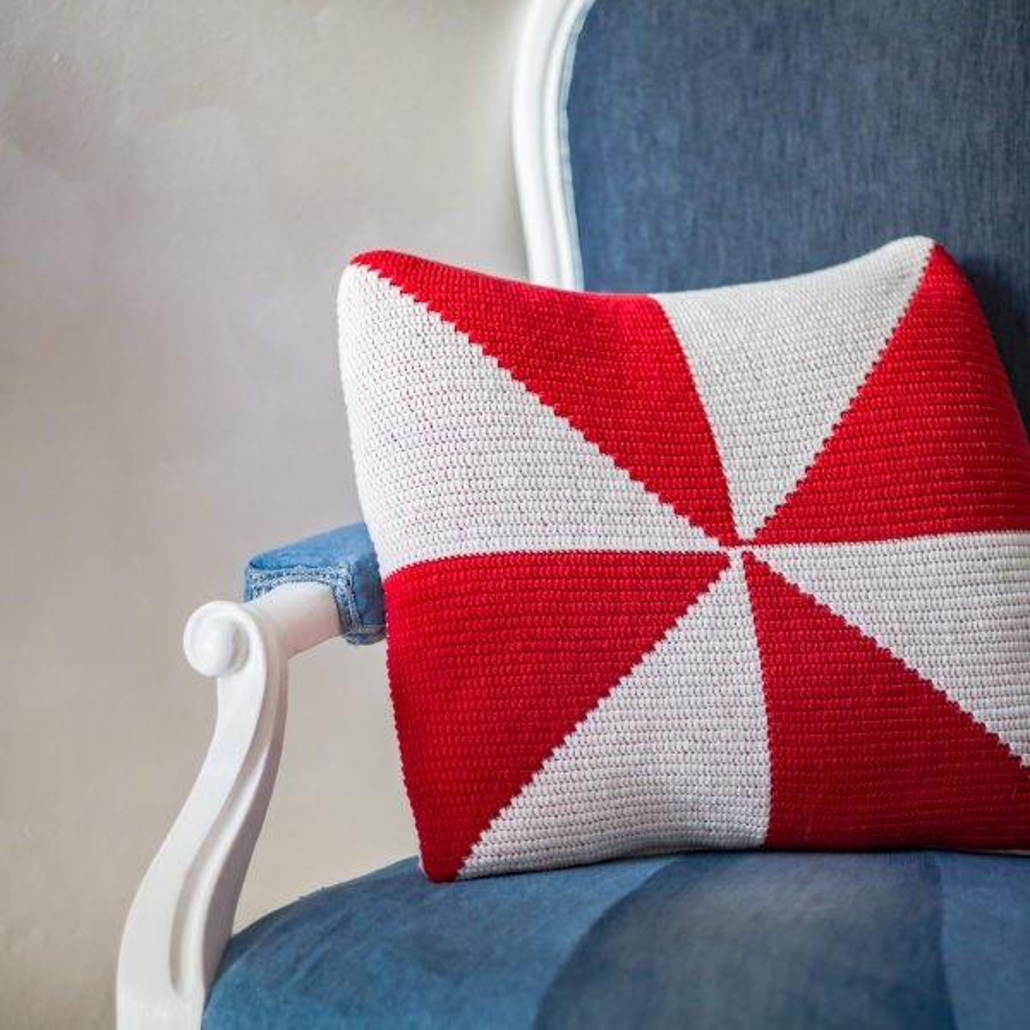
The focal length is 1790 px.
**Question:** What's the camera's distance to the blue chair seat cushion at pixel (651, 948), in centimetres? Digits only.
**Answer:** 94.6

